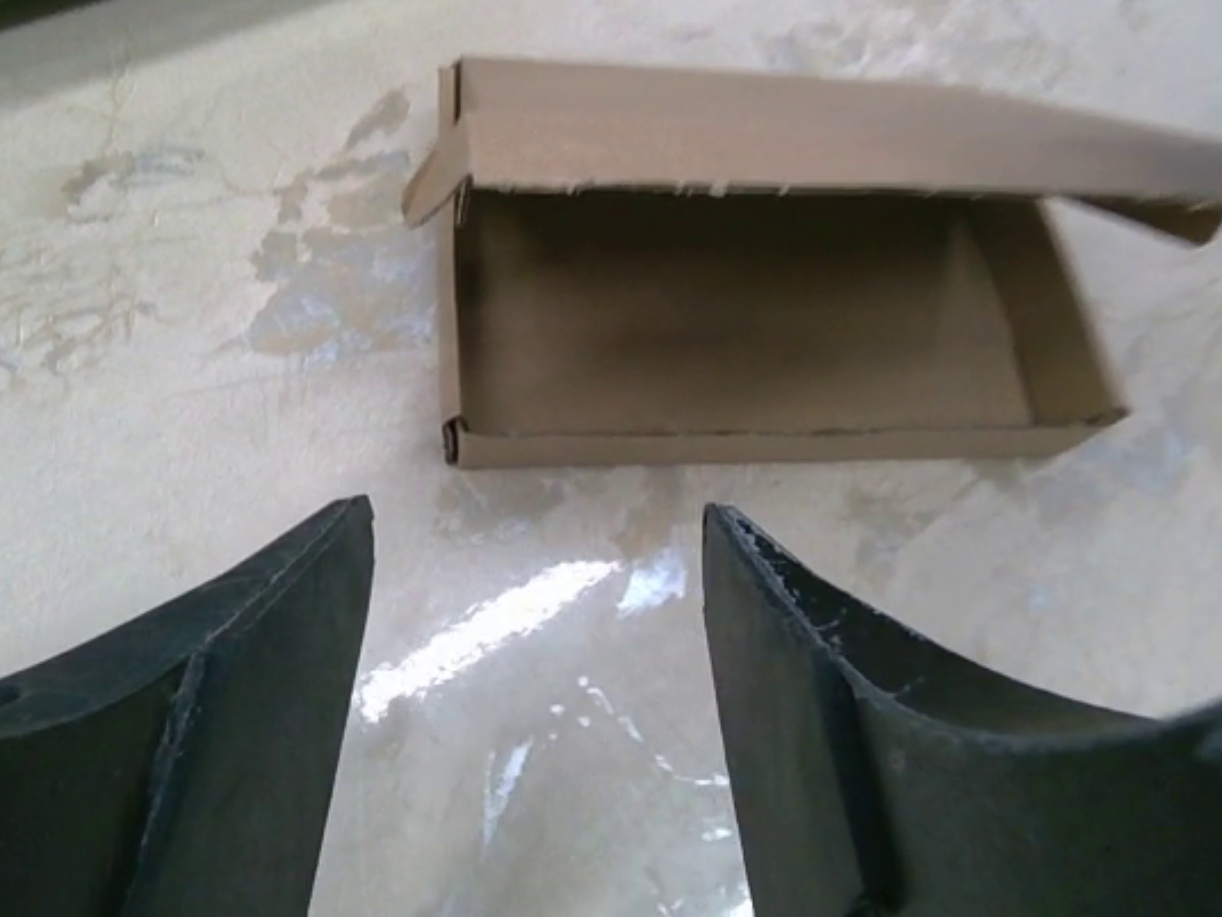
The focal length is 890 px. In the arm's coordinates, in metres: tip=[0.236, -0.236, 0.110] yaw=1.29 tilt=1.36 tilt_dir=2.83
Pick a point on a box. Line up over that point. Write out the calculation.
Box: pixel (703, 268)
Where the gripper would land: (505, 658)
Gap right in the image ≈ 0.063 m
Gap up in the image ≈ 0.132 m
Image right, in the arm's axes = (cos(yaw), sin(yaw)) = (cos(1.29), sin(1.29)) = (0.277, 0.961)
Image up, in the arm's axes = (-sin(yaw), cos(yaw)) = (-0.961, 0.277)
Move = gap right × image right + gap up × image up = 0.063 × (0.277, 0.961) + 0.132 × (-0.961, 0.277) = (-0.109, 0.097) m
Goal = tip + move = (0.236, -0.236) + (-0.109, 0.097) = (0.127, -0.139) m
Distance to move = √((-0.109)² + 0.097²) = 0.146 m
Lined up to begin with (within 0.02 m)? 0.146 ≥ 0.02, so no
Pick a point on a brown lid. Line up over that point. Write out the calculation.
Brown lid: pixel (541, 124)
Where the gripper would land: (505, 658)
Gap right in the image ≈ -0.002 m
Gap up in the image ≈ 0.075 m
Image right, in the arm's axes = (cos(yaw), sin(yaw)) = (cos(1.29), sin(1.29)) = (0.277, 0.961)
Image up, in the arm's axes = (-sin(yaw), cos(yaw)) = (-0.961, 0.277)
Move = gap right × image right + gap up × image up = -0.002 × (0.277, 0.961) + 0.075 × (-0.961, 0.277) = (-0.073, 0.019) m
Goal = tip + move = (0.236, -0.236) + (-0.073, 0.019) = (0.163, -0.217) m
Distance to move = √((-0.073)² + 0.019²) = 0.075 m
Lined up to begin with (within 0.02 m)? 0.075 ≥ 0.02, so no
